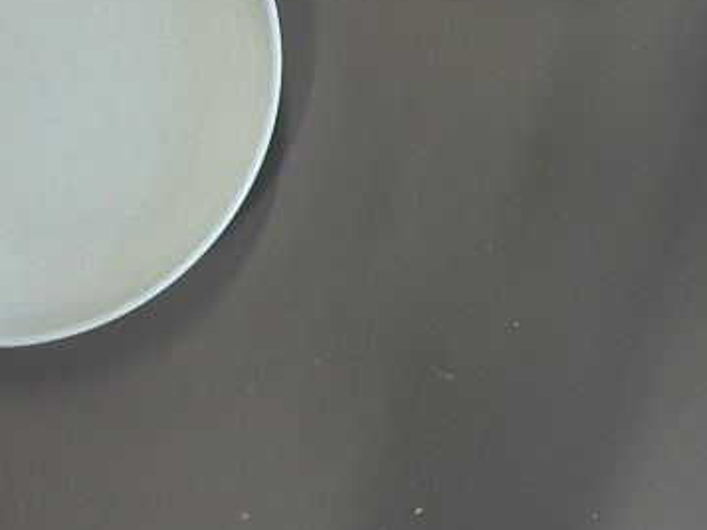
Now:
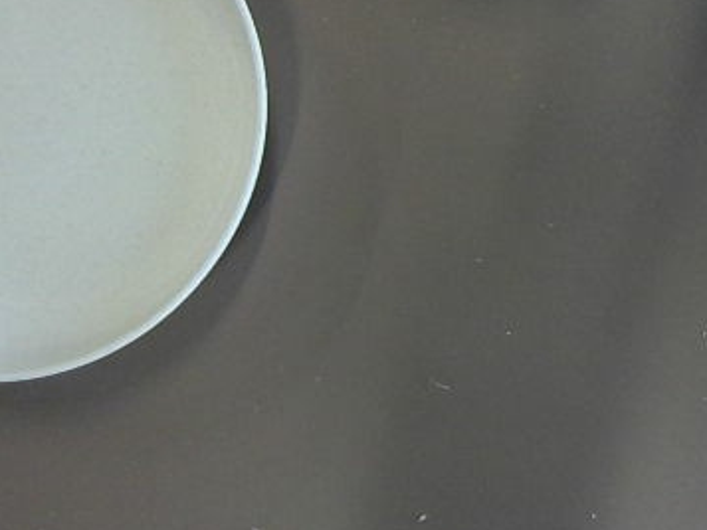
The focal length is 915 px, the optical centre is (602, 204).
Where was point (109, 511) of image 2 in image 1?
[93, 488]
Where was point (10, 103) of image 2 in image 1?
[15, 62]
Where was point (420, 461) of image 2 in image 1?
[419, 452]
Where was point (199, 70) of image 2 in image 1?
[211, 38]
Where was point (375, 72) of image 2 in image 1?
[392, 49]
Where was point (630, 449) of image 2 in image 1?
[636, 450]
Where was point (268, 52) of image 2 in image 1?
[284, 22]
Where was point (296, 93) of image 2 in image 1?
[310, 67]
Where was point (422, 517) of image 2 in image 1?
[418, 509]
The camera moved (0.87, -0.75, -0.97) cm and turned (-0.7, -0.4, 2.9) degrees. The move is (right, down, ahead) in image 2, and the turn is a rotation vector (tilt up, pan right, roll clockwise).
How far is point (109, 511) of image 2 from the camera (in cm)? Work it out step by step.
In image 1: (93, 488)
Lens distortion: small
Corrected for the turn = (93, 488) rotated by (0.7, 0.4, -2.9) degrees = (118, 500)
Shift in y = 500 - 511 = -11 px
Pixels from centre = 500 - 204 = 296 px
Depth = (focal length × move down - pixels from centre × move ahead) / shift = (915 × (-0.75) - 296 × (-0.97)) / (-11) = (-686.25 - (-287.12)) / (-11) = -399.13 / (-11) = 36.3 cm
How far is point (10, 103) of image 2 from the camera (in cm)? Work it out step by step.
In image 1: (15, 62)
Lens distortion: small
Corrected for the turn = (15, 62) rotated by (0.7, 0.4, -2.9) degrees = (16, 81)
Shift in y = 81 - 103 = -22 px
Pixels from centre = 81 - 204 = -123 px
Depth = (focal length × move down - pixels from centre × move ahead) / shift = (915 × (-0.75) - (-123) × (-0.97)) / (-22) = (-686.25 - 119.31) / (-22) = -805.56 / (-22) = 36.6 cm
